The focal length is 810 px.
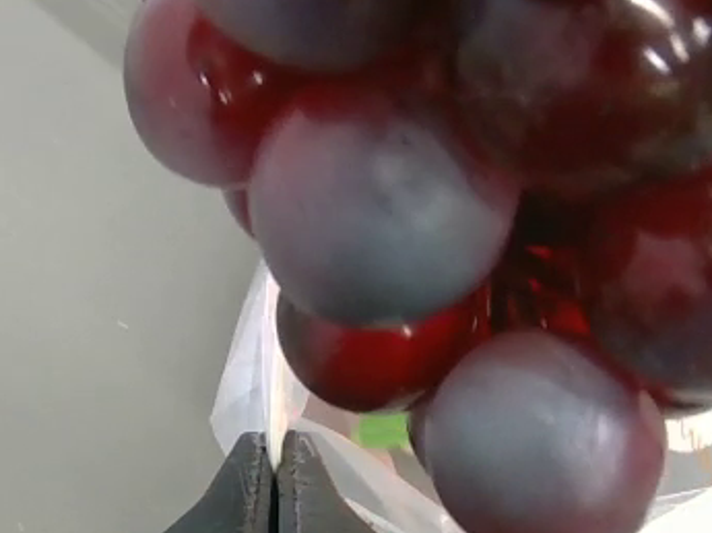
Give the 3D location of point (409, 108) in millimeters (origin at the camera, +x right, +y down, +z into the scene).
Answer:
(5, -14, 73)

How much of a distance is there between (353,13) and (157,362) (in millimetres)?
233

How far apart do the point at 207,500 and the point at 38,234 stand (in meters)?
0.225

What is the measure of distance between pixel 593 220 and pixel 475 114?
1.6 centimetres

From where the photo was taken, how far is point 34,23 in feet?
1.143

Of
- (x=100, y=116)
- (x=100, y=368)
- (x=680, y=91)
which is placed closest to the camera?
(x=680, y=91)

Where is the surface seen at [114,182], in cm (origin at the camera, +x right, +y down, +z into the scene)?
(-9.6, -3.3, 31.7)

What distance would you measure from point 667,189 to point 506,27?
0.065 feet

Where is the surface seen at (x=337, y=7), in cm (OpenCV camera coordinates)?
(-0.2, -2.1, 7.0)

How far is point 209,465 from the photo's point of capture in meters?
0.271

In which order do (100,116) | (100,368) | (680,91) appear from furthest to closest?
1. (100,116)
2. (100,368)
3. (680,91)

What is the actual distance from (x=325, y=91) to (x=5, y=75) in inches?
11.90

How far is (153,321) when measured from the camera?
29.2 centimetres

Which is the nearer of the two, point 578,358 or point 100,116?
point 578,358

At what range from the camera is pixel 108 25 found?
353 millimetres

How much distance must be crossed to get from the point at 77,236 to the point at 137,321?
4.3 cm

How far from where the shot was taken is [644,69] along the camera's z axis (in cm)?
6.5

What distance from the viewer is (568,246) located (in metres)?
0.081

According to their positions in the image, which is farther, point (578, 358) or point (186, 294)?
point (186, 294)

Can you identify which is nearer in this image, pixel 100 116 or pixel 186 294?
pixel 186 294

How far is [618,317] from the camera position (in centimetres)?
7.5

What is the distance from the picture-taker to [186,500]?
26.4cm

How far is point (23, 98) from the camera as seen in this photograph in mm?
330
